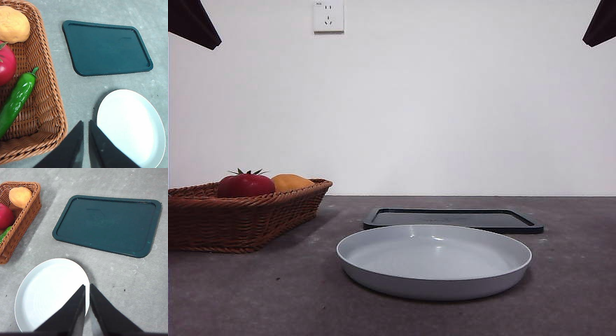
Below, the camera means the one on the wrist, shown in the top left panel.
> Tell the distance of the fingers tips to the green pepper at (x=10, y=110). I need it in cm. No need to be exact.
Approx. 20 centimeters
